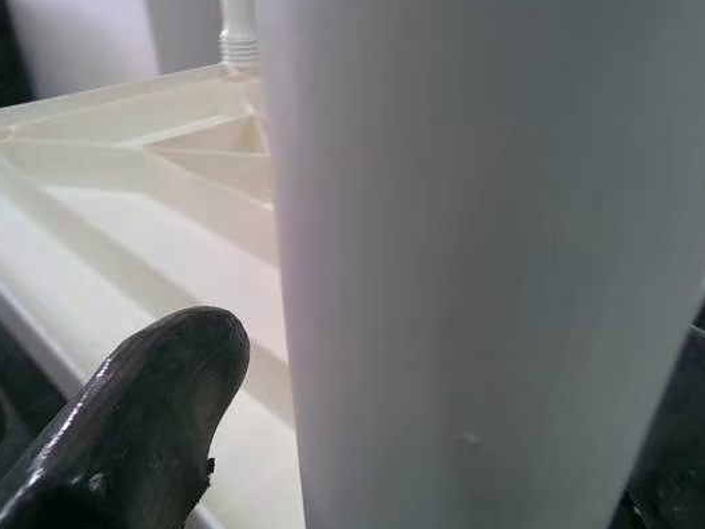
- sensor-to-spot at (175,380) distance (centimeters): 7.2
- depth of the spot at (346,469) (centimeters): 6.1
- the spot at (674,468) camera depth (centimeters): 6.3
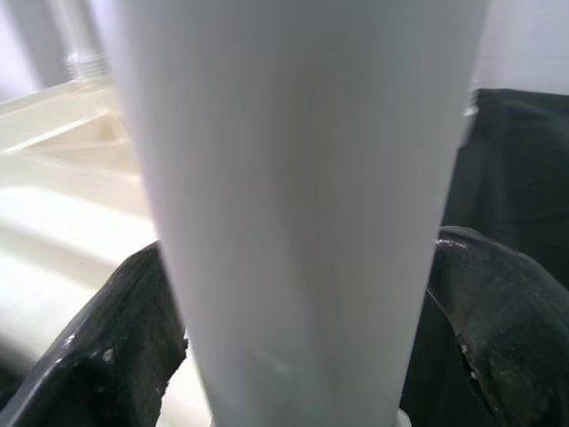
- sensor-to-spot at (153,324) distance (centimeters): 6.6
- depth of the spot at (517,399) (centimeters): 6.2
- the spot at (181,336) camera depth (centimeters): 7.4
